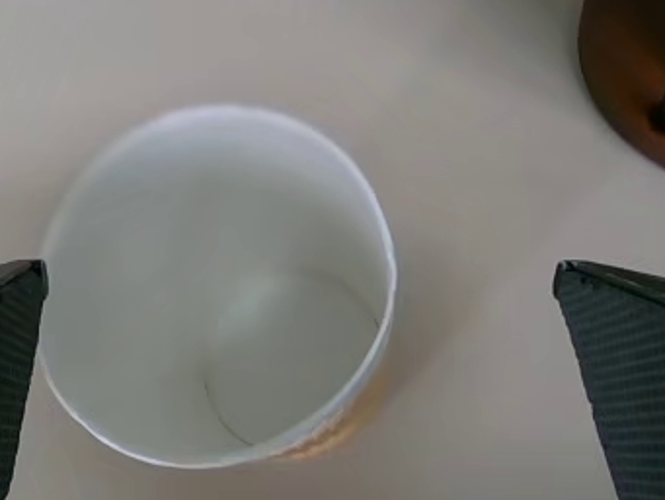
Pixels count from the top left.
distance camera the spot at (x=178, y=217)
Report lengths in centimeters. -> 17.3
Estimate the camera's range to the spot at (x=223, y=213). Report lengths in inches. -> 7.1
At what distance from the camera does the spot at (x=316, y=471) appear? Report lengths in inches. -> 8.1
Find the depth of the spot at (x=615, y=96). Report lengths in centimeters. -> 23.1
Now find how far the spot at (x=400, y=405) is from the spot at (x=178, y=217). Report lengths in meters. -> 0.081
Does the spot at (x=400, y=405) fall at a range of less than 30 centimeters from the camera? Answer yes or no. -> yes
